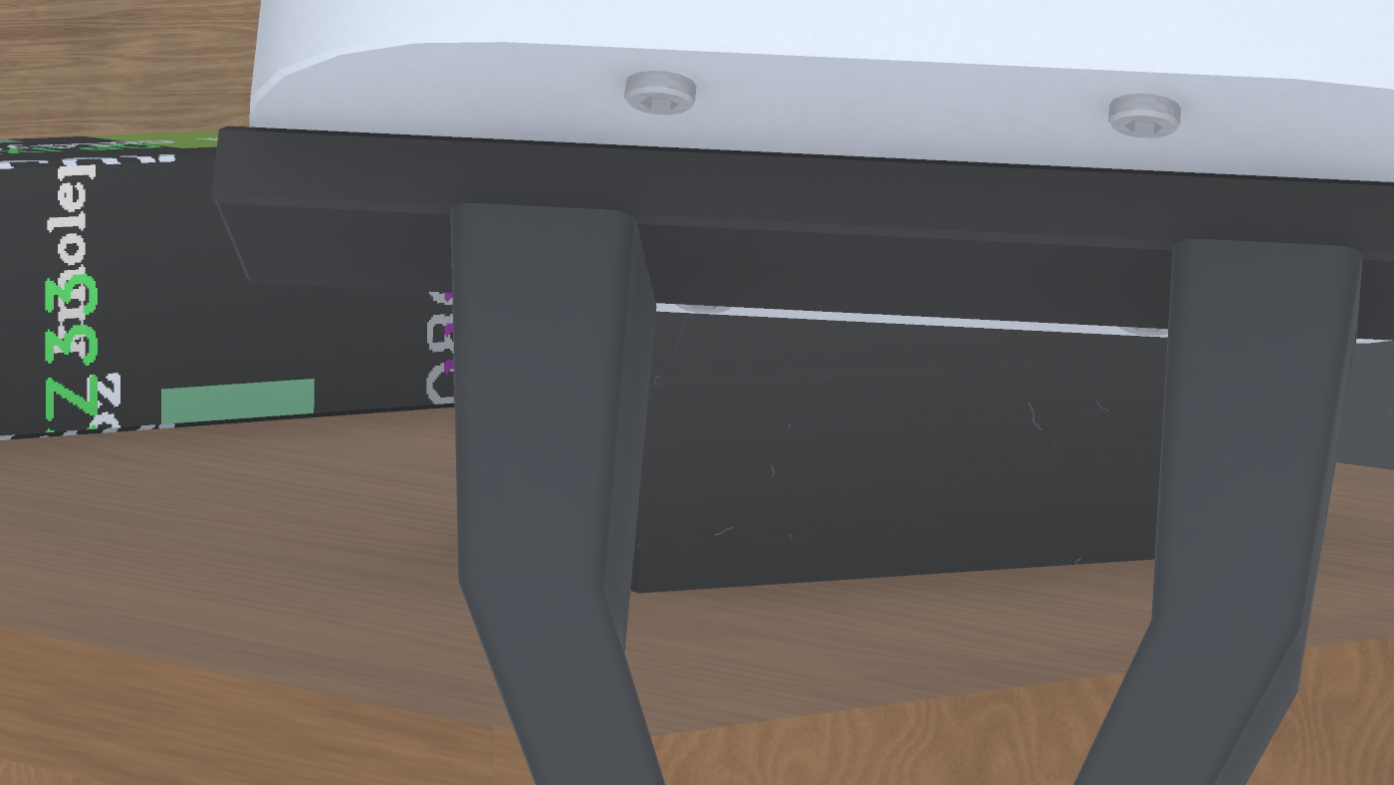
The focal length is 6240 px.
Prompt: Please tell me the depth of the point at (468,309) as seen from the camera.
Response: 44.5 centimetres

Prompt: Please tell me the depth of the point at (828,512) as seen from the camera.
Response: 80.3 centimetres

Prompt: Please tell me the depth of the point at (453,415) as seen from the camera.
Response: 98.2 centimetres

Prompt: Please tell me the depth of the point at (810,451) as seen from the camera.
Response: 80.1 centimetres

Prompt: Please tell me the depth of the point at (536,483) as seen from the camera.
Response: 44.1 centimetres

